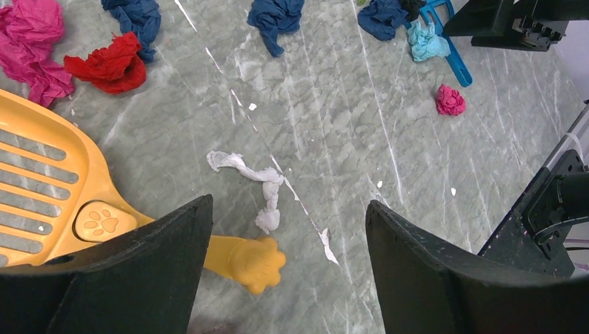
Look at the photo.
<question>what is distance between the orange slotted scoop at pixel (40, 172) and the surface at (75, 122)
Use centimetres.</question>
<answer>3.7 centimetres.</answer>
<question>what is distance between the surface at (285, 263) and the surface at (143, 162)
Use centimetres.</question>
<answer>12.9 centimetres.</answer>
<question>what is distance between the surface at (164, 48) and the surface at (278, 59)
Use centimetres.</question>
<answer>9.7 centimetres.</answer>
<question>what is distance between the surface at (453, 107) and the surface at (387, 304)
Use centimetres.</question>
<answer>33.0 centimetres.</answer>
<question>Where along the depth axis is the surface at (278, 59), counting from the camera (centimetres)?</question>
<answer>29.2 centimetres.</answer>
<question>The surface at (285, 263) and the orange slotted scoop at pixel (40, 172): which one is nearer to the camera?</question>
<answer>The orange slotted scoop at pixel (40, 172).</answer>
<question>Which sits closer to the camera, the surface at (143, 162) or the surface at (387, 304), in this frame?</question>
<answer>The surface at (387, 304).</answer>
